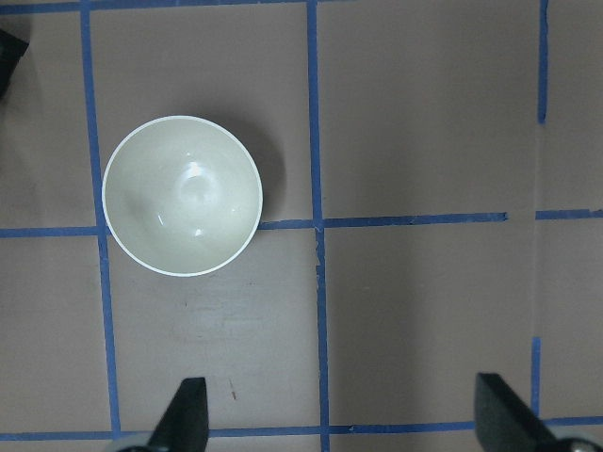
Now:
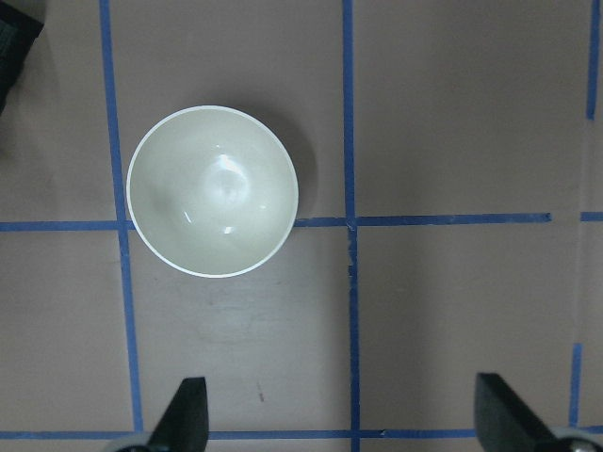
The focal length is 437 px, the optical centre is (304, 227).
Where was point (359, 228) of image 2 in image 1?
[326, 229]
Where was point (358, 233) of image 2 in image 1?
[325, 234]
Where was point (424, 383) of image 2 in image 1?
[392, 379]
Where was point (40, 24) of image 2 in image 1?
[25, 43]
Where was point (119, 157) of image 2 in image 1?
[98, 166]
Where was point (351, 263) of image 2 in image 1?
[319, 263]
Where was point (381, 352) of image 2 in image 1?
[349, 349]
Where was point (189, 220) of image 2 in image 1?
[164, 225]
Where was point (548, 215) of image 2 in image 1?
[505, 214]
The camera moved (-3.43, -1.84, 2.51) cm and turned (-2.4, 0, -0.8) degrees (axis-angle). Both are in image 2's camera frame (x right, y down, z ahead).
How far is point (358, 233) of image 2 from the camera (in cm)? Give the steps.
Match in image 1: (325, 234)
Lens distortion: small
With the camera's turn undone = (325, 234) rotated by (2.4, 0, 0.8) degrees = (325, 216)
Disparity in x = 325 - 358 = -33 px
Pixels from centre = 325 - 304 = 21 px
Depth = (focal length * move right - pixels from centre * move ahead) / disparity = (437 * (-3.43) - 21 * 2.51) / (-33) = (-1498.91 - 52.71) / (-33) = -1551.62 / (-33) = 47.0 cm
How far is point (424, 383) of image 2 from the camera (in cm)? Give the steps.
Match in image 1: (392, 379)
Lens distortion: small
With the camera's turn undone = (392, 379) rotated by (2.4, 0, 0.8) degrees = (389, 360)
Disparity in x = 389 - 424 = -35 px
Pixels from centre = 389 - 304 = 85 px
Depth = (focal length * move right - pixels from centre * move ahead) / disparity = (437 * (-3.43) - 85 * 2.51) / (-35) = (-1498.91 - 213.35) / (-35) = -1712.26 / (-35) = 48.9 cm
